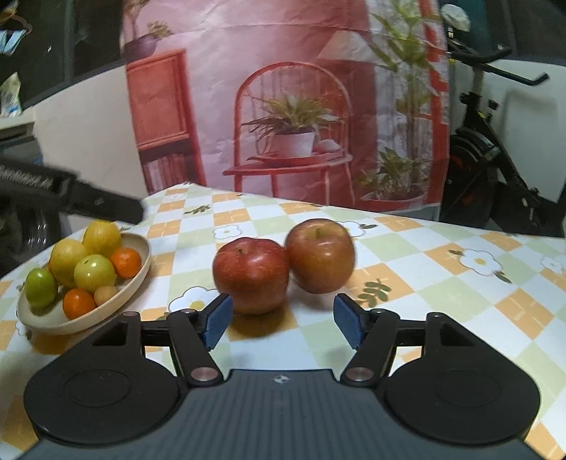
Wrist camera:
A grasp on the dark red apple seen at (x=250, y=269) requires a jaw opening of about 2.2 inches.
Looking at the exercise bike seen at (x=474, y=198) and the dark red apple seen at (x=250, y=269), what sits nearer the lens is the dark red apple.
The segment joining the exercise bike seen at (x=474, y=198) and the dark red apple seen at (x=250, y=269) has a length of 47.2 inches.
The green apple seen at (x=95, y=272) is at a depth of 8.3 inches.
